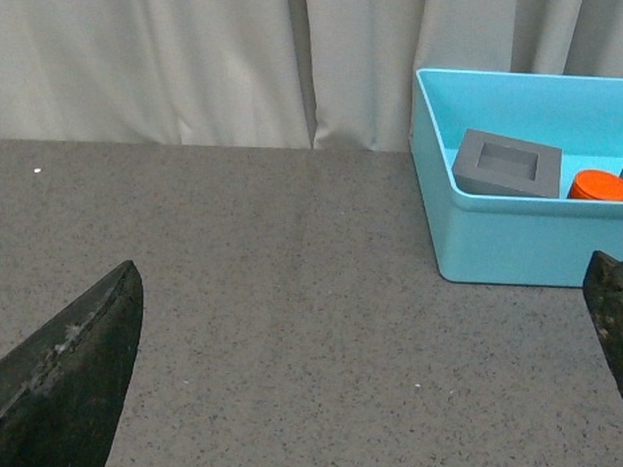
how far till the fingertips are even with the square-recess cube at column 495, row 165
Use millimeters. 346
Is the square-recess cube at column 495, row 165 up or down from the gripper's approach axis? down
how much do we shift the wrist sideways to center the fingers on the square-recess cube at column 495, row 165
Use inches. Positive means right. 6.4
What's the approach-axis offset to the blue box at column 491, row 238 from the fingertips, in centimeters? 26.7
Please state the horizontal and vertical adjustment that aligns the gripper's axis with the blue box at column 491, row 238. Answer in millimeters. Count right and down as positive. 140, 190
